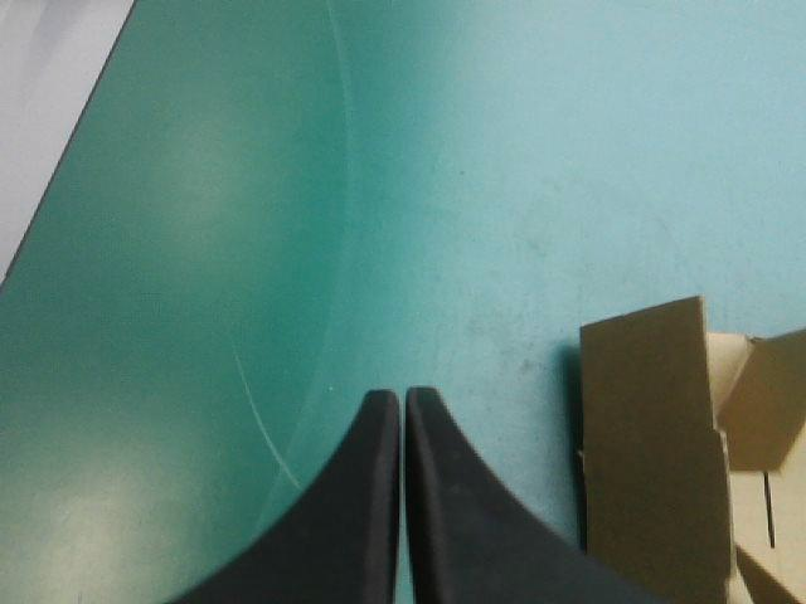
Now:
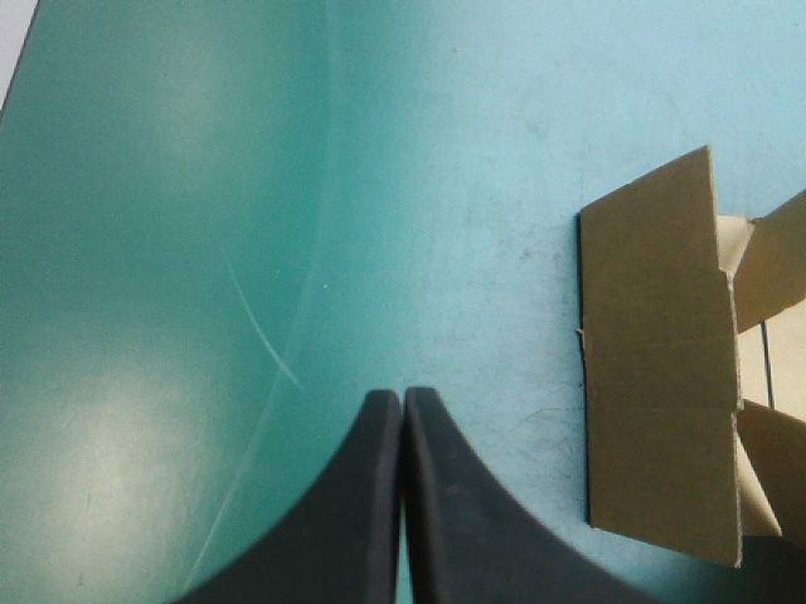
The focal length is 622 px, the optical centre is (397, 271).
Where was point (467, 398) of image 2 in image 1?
hidden
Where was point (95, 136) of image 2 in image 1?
[124, 236]
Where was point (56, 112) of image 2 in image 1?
[90, 212]
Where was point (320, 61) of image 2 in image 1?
[339, 176]
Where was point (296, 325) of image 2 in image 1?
[300, 426]
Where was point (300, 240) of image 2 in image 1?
[309, 342]
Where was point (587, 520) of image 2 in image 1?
out of view
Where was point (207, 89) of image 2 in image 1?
[232, 198]
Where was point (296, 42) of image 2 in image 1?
[318, 158]
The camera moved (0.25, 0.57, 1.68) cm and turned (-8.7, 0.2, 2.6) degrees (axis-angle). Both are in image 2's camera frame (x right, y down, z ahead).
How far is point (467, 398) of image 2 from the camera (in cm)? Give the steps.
Match in image 1: hidden, so can't triangulate
Depth ~ 34.8 cm
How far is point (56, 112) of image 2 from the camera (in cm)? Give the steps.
Match in image 1: (90, 212)
Lens distortion: small
Corrected for the turn = (90, 212) rotated by (8.7, -0.2, -2.6) degrees = (75, 129)
Shift in x = 75 - 56 = 19 px
Pixels from centre = 75 - 397 = -322 px
Depth = (focal length * move right - pixels from centre * move ahead) / shift = (622 * 0.25 - (-322) * 1.68) / 19 = (155.5 - (-540.96)) / 19 = 696.46 / 19 = 36.7 cm
